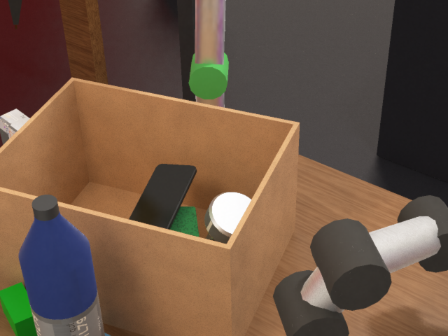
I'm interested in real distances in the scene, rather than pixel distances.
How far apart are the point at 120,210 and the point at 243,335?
1.173ft

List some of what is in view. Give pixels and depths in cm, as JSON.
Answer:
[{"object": "phone", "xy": [164, 194], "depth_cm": 123.5}]

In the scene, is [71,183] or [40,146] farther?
[71,183]

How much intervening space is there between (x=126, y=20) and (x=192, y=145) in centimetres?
231.4

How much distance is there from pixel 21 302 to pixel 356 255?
535 millimetres

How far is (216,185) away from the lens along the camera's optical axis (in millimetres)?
1367

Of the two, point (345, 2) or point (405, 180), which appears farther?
point (345, 2)

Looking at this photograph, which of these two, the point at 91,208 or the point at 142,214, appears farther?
the point at 91,208

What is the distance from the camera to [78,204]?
4.688 ft

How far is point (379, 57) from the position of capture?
3235 millimetres

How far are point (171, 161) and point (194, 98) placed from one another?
130.7 centimetres

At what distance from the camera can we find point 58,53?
10.873 ft

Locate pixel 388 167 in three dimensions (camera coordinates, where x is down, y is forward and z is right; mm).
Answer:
(-1, 2664, 544)

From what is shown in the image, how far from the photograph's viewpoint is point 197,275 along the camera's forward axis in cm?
106.7

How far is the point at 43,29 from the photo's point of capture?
348.2 centimetres

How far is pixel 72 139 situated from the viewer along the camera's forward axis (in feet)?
4.544

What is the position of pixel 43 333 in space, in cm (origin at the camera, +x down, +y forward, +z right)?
(21.4, 104.1, -23.3)

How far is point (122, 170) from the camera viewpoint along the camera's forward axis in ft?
4.688
